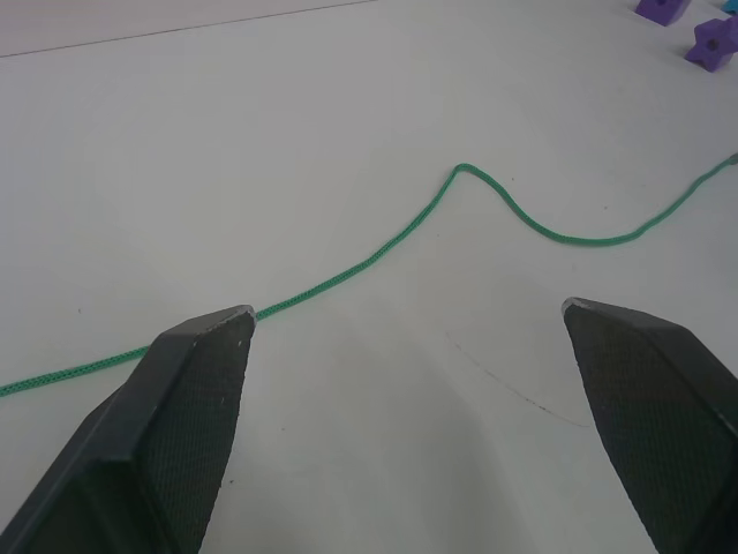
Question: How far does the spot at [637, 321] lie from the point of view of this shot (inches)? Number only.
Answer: 3.1

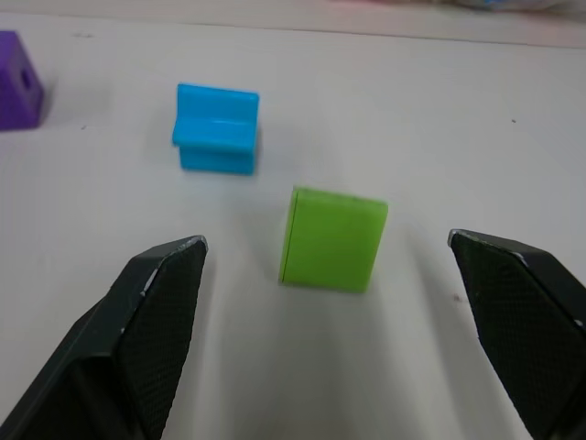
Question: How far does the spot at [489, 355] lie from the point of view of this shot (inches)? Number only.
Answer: 3.3

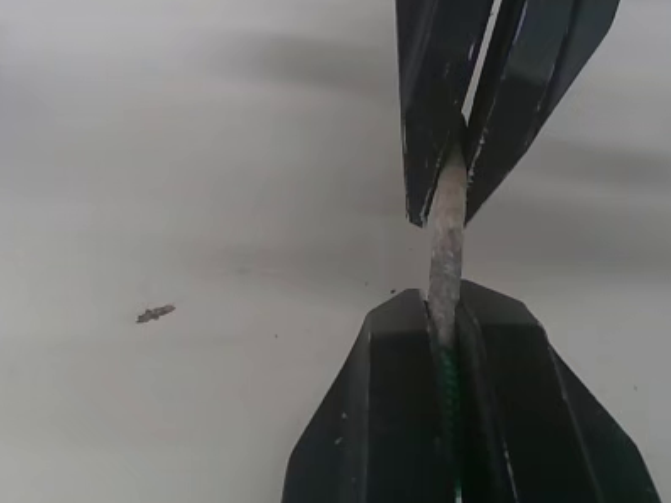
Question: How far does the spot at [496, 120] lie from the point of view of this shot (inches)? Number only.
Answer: 3.8

